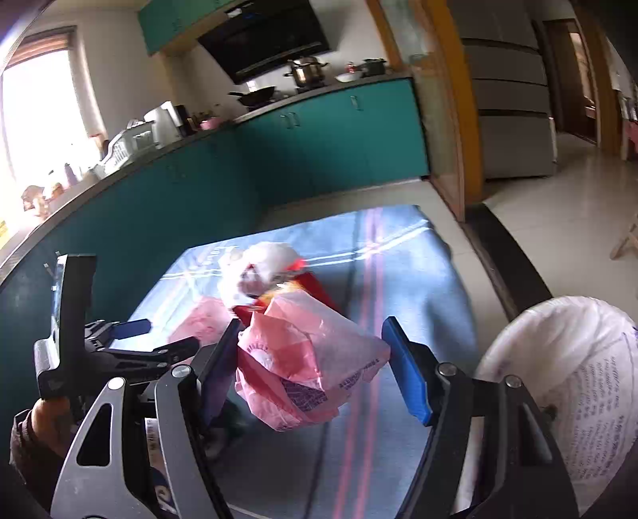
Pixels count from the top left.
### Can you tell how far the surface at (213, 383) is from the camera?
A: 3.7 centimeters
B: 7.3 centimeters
B: 7.3 centimeters

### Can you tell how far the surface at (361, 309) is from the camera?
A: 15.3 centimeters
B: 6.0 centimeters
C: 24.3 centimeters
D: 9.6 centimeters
C: 24.3 centimeters

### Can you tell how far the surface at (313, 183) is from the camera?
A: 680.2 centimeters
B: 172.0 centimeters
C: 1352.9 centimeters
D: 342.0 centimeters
B: 172.0 centimeters

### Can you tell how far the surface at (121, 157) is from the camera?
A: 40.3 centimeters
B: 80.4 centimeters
B: 80.4 centimeters

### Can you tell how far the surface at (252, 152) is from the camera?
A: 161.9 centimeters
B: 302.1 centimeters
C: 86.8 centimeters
A: 161.9 centimeters

